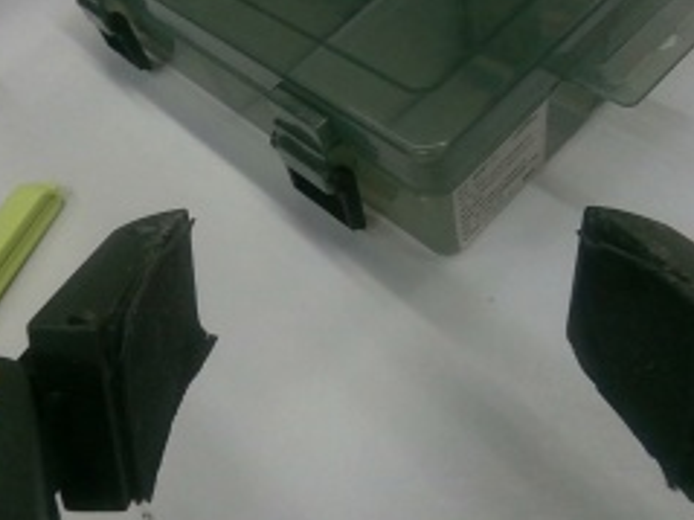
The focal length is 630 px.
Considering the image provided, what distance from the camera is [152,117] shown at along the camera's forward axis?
225 mm

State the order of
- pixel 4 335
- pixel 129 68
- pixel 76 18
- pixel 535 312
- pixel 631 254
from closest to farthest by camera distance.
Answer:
1. pixel 631 254
2. pixel 535 312
3. pixel 4 335
4. pixel 129 68
5. pixel 76 18

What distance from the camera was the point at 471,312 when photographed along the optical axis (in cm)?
15.8

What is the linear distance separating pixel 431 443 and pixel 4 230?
147 millimetres

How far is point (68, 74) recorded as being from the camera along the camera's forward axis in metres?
0.252

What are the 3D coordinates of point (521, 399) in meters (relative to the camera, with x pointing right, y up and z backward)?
(0.039, -0.032, -0.143)

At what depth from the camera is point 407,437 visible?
5.69 inches

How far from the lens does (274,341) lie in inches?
6.54

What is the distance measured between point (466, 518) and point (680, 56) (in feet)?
0.368

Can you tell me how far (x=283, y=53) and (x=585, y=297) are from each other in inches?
3.88

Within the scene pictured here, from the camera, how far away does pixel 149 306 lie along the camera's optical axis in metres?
0.079

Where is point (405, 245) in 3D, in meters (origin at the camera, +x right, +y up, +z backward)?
(0.016, 0.004, -0.173)

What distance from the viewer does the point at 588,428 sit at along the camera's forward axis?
13.6cm

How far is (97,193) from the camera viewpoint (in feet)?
0.695

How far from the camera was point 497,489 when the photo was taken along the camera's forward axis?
0.441 feet

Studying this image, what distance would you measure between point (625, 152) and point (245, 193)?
0.110 metres

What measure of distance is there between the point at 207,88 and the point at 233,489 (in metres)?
0.135

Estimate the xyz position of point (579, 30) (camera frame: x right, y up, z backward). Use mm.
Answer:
(52, 52, -143)

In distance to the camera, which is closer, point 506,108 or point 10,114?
point 506,108

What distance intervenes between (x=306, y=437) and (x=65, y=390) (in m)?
0.088

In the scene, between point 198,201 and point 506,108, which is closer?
point 506,108

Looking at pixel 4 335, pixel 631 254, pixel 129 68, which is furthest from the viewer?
pixel 129 68

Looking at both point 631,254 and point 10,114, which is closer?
point 631,254
